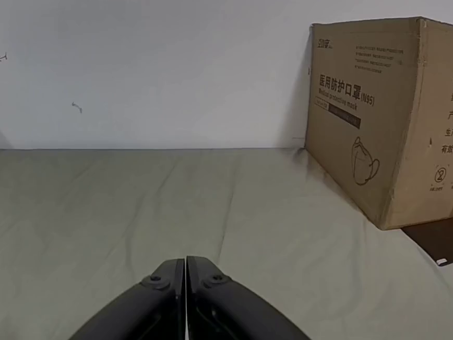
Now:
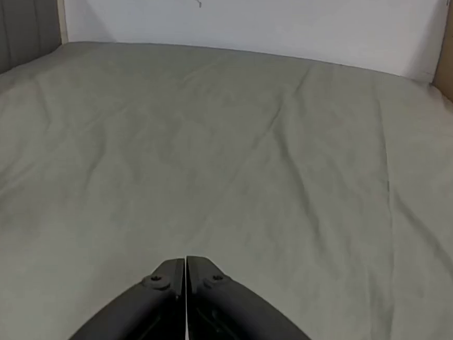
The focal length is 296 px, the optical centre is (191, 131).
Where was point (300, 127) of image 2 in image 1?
[151, 230]
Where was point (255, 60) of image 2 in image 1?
[130, 159]
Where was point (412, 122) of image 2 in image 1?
[264, 201]
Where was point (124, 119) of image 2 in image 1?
[11, 239]
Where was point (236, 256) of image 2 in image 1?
out of view
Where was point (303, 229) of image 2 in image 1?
hidden
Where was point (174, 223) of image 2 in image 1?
[42, 326]
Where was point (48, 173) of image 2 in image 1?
out of view
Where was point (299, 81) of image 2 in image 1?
[164, 177]
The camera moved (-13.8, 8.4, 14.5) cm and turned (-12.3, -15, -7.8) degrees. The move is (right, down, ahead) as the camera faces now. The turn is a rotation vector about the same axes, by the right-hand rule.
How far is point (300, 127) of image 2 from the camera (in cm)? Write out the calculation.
Match in image 1: (151, 230)
Lens distortion: too large to triangulate
Depth by eye ≈ 52.0 cm
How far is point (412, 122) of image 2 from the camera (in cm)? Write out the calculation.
Match in image 1: (264, 201)
Lens distortion: too large to triangulate
Depth by eye ≈ 56.0 cm
